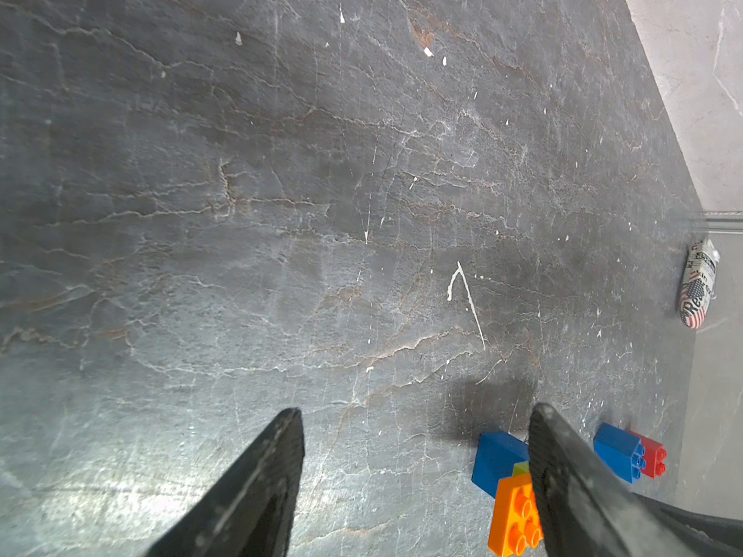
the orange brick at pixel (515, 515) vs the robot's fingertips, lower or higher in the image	lower
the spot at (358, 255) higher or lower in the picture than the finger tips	higher
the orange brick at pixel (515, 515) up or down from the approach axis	down
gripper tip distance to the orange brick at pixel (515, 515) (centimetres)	14
